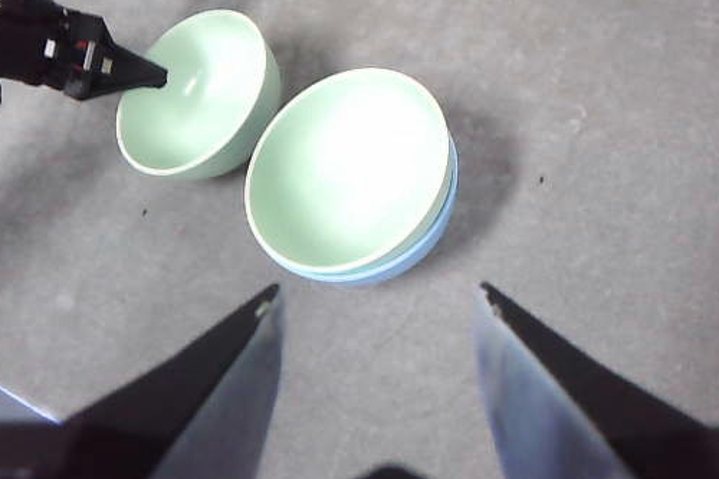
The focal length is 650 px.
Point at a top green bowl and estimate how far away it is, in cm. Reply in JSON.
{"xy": [348, 170], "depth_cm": 43.8}
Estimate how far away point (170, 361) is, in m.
0.095
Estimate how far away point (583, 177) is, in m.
0.416
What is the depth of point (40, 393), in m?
0.454
